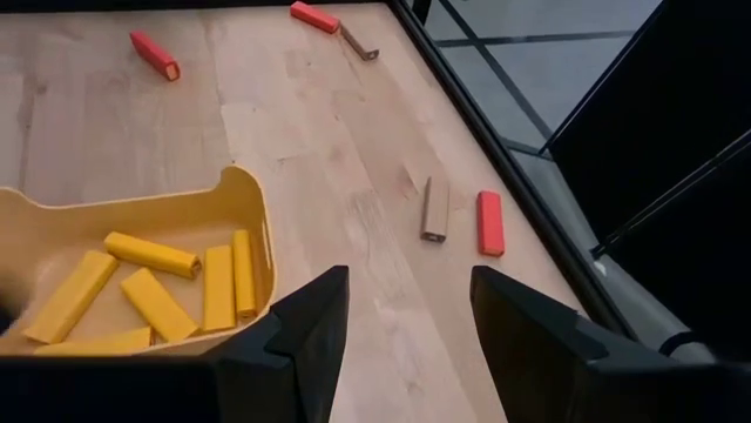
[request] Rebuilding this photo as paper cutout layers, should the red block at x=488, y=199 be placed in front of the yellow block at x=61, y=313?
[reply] No
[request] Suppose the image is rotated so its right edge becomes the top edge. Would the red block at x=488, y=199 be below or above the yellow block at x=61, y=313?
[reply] Above
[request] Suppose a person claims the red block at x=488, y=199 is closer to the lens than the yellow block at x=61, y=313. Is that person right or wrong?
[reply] Wrong
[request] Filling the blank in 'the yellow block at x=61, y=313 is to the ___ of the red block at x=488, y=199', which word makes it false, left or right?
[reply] Right
